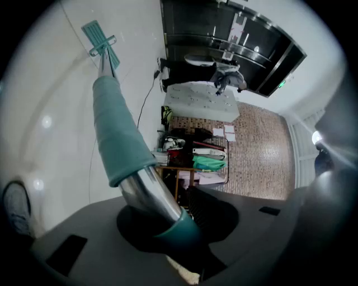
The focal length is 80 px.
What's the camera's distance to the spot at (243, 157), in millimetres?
2044 millimetres.
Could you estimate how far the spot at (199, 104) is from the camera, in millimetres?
1963 millimetres.
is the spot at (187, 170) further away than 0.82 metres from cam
Yes.
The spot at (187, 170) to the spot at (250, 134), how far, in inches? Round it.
98 inches.
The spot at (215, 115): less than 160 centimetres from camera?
No.
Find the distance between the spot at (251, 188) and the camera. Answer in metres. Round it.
1.80 metres.
